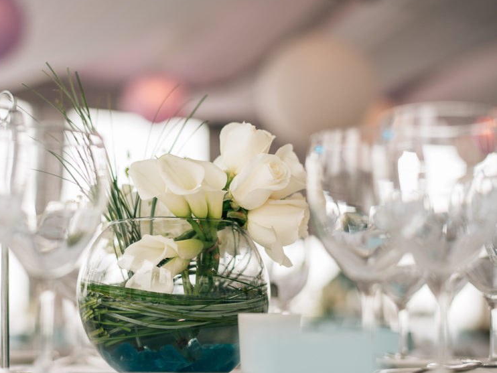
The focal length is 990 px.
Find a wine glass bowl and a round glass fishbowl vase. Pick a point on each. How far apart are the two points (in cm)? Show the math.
Wine glass bowl: at (59, 198), depth ≈ 73.9 cm
Round glass fishbowl vase: at (170, 294), depth ≈ 76.3 cm
Gap across the image ≈ 11.0 cm
Depth gap = 76.3 − 73.9 = 2.4 cm
Distance = √(gap across the image² + depth gap²) = √(11.0² + 2.4²) = 11.3 cm
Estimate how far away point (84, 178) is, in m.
0.747
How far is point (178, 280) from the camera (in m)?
0.770
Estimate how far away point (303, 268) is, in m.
1.036
